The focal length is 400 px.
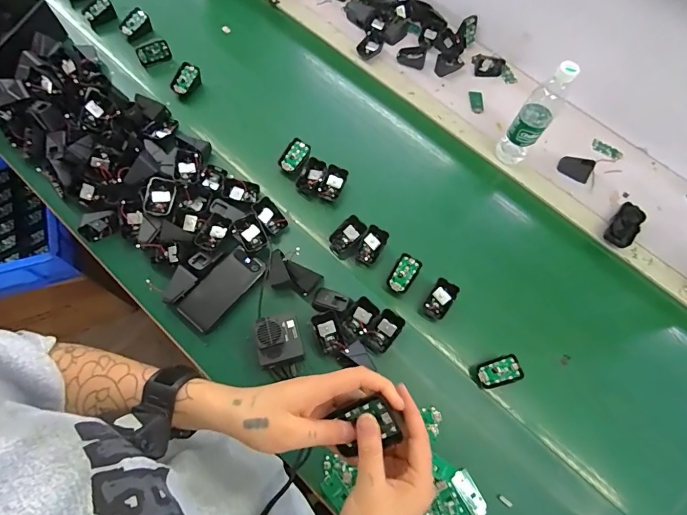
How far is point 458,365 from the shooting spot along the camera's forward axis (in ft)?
2.276

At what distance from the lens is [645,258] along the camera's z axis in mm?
796

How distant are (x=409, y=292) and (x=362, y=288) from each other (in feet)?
0.285

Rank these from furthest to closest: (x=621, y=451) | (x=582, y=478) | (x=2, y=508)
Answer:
1. (x=621, y=451)
2. (x=582, y=478)
3. (x=2, y=508)

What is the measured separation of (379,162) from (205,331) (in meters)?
0.488

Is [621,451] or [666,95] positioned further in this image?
[666,95]

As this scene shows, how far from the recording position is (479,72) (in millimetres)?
970

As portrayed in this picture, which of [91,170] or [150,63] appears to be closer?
[91,170]

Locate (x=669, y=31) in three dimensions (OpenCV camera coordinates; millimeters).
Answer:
(654, -453, 792)

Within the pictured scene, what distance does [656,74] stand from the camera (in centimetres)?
84.3

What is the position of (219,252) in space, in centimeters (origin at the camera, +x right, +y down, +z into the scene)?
(-22.2, -1.0, 70.6)

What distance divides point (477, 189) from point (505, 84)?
317 millimetres

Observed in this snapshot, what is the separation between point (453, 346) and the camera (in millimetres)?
710

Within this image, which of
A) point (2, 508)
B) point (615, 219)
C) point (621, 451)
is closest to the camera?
point (2, 508)

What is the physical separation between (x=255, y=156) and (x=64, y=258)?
52.3 centimetres

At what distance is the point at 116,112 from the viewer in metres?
0.770

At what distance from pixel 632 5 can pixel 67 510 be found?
112.2 centimetres

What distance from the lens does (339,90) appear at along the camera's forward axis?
0.890 m

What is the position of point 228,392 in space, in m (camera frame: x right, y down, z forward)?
(-0.099, 0.116, 0.340)

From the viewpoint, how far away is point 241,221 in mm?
717

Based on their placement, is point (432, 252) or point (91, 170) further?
point (432, 252)

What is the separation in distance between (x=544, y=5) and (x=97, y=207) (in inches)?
40.00

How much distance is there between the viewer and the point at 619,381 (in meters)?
0.777
